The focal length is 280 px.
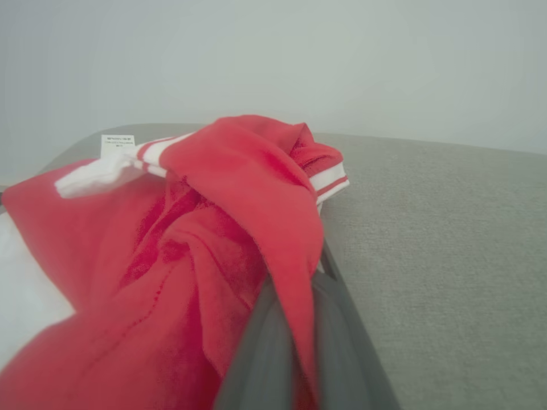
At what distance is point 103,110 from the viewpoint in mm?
593

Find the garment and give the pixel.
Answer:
(182, 238)

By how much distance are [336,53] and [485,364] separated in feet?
1.589

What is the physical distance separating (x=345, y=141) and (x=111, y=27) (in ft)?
1.450

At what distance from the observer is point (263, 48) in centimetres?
48.7

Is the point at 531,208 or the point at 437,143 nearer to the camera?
the point at 531,208

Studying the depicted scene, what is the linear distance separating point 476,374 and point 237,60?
53.2 cm

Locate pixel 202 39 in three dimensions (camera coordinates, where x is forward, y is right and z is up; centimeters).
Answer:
(49.0, -11.7, 27.6)

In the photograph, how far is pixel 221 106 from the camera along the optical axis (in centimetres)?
55.7

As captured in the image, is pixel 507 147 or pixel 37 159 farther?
pixel 37 159

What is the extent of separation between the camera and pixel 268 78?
51.5 cm

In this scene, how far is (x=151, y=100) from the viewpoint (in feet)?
1.865

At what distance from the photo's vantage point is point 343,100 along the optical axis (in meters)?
0.521

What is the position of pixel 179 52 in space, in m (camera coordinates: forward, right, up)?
(0.509, -0.160, 0.262)

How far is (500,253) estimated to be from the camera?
0.203 m

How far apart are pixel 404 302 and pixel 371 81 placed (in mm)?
441

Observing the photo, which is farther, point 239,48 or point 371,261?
point 239,48

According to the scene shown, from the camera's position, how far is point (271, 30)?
469 millimetres
